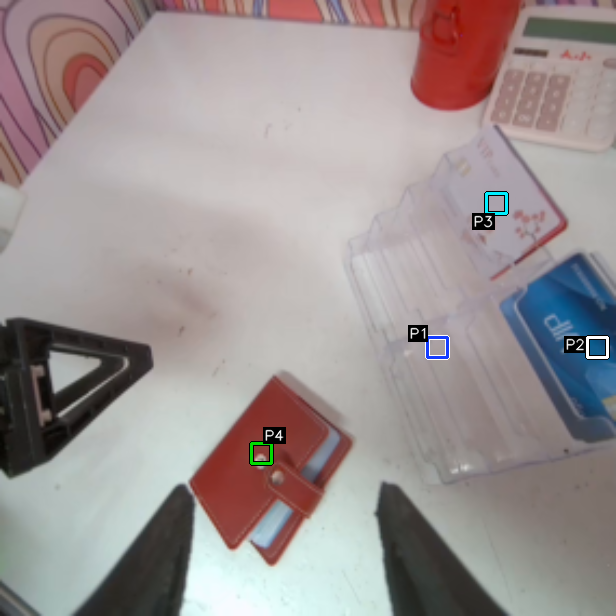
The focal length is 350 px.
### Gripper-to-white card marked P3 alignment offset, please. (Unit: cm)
right by 15.0 centimeters, then up by 4.1 centimeters

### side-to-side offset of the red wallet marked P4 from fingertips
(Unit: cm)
left by 1.3 centimeters

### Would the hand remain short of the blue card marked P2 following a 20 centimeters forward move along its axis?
no

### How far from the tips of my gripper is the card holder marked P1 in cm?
24.4 centimeters

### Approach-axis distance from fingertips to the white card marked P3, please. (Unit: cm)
17.6 centimeters

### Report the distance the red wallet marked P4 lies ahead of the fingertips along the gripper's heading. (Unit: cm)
13.0 centimeters

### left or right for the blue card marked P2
right

